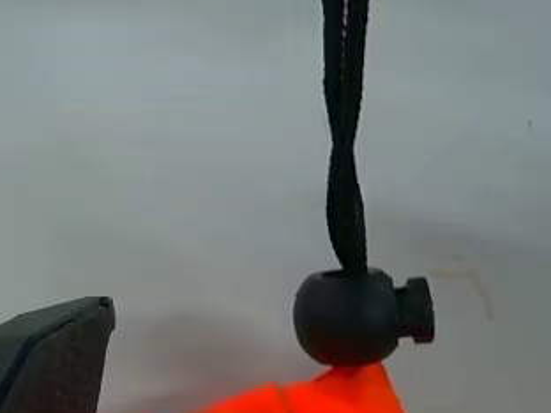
Which would the camera see as farther away: the spot at (380, 313) or the spot at (362, 383)?
Answer:
spot at (362, 383)
How much distance separates the camera from the spot at (361, 228)? I need it in cm. Leave out the unit.
Answer:
11.0
Is the camera more than 30 centimeters away from the spot at (225, 299)?
Answer:
no
Say the depth of the spot at (94, 364). I need it in cm. Leave out the unit.
Answer:
9.4
